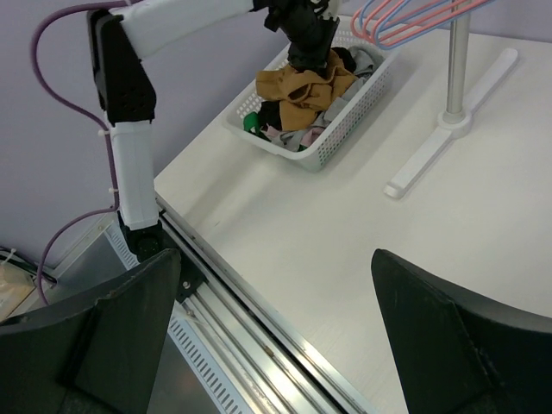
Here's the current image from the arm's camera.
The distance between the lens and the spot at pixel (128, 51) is 41.0 centimetres.
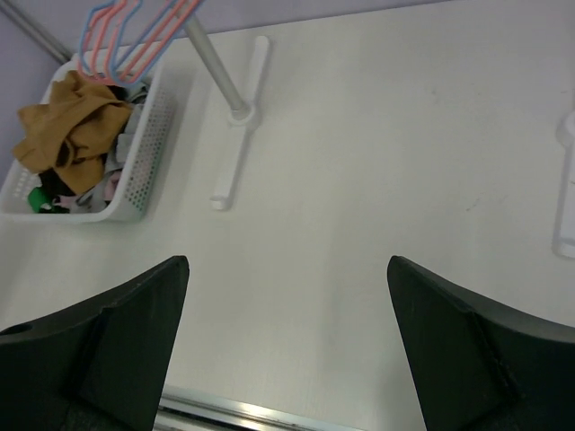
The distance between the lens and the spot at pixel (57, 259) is 65.0 centimetres.
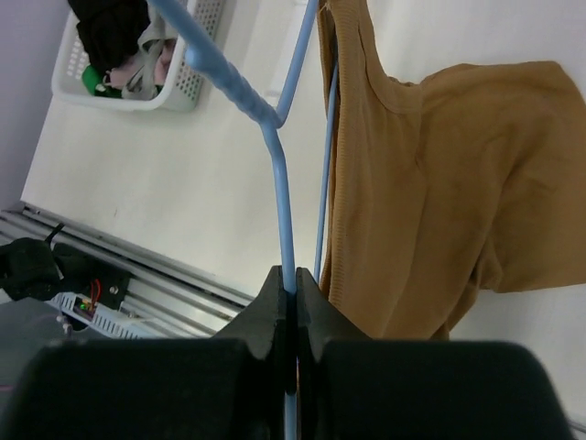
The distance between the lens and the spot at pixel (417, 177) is 41.5 centimetres.
